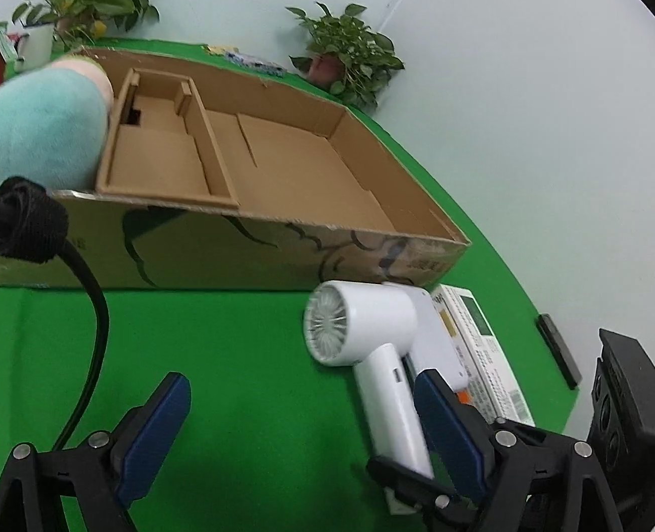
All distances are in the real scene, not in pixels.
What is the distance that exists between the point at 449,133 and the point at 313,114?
0.507m

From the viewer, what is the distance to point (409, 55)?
90.4 centimetres

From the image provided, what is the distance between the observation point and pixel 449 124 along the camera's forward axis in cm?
79.4

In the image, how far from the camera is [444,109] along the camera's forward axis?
804 millimetres

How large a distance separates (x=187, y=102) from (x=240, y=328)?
251 mm

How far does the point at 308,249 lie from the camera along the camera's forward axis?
20.8 cm

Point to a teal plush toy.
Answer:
(34, 135)

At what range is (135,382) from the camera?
0.134 metres

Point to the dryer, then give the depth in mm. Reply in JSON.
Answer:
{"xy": [366, 336], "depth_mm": 185}

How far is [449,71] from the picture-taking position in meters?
0.777

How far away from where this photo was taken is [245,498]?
120mm

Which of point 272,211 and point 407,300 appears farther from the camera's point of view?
point 272,211

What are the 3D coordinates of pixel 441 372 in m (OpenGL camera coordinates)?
(0.089, -0.081, -0.219)

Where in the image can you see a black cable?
[96,341]

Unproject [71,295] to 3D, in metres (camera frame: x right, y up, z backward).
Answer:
(-0.156, -0.015, -0.141)

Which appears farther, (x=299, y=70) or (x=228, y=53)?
(x=299, y=70)

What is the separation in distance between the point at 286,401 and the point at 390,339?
0.077 m

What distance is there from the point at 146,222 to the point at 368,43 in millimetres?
1101

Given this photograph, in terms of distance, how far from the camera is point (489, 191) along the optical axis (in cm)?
69.9

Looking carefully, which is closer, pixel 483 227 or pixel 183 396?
pixel 183 396
